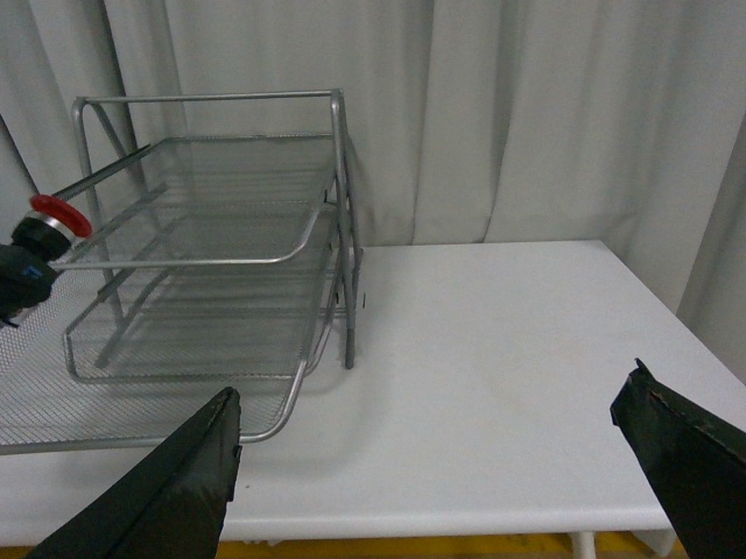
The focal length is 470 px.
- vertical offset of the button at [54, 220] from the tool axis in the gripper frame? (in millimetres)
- 45 mm down
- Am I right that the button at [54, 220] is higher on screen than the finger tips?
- Yes
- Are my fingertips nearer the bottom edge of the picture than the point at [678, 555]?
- No
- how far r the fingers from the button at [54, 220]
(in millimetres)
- Approximately 306 mm
